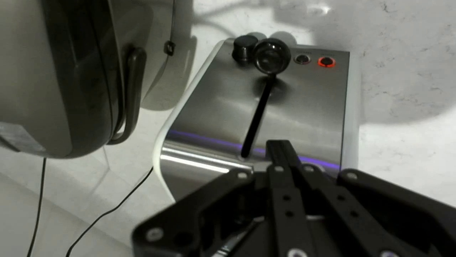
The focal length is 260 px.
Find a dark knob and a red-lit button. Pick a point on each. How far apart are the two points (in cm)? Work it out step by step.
Dark knob: pixel (271, 51), depth ≈ 21.4 cm
Red-lit button: pixel (326, 61), depth ≈ 24.5 cm
Gap in the image plane ≈ 5.7 cm
Depth gap = 24.5 − 21.4 = 3.1 cm
Total distance = √(gap in the image plane² + depth gap²) = √(5.7² + 3.1²) = 6.5 cm
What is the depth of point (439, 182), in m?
0.390
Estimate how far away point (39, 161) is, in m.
0.621
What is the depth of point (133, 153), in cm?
66.0
